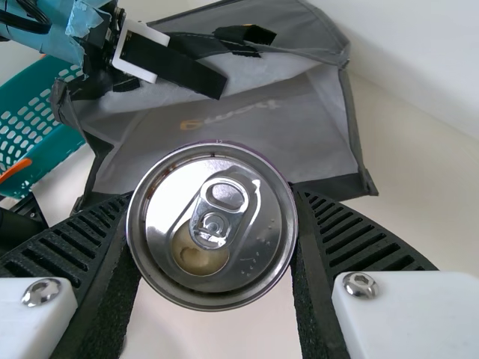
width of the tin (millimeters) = 53
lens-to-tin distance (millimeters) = 92
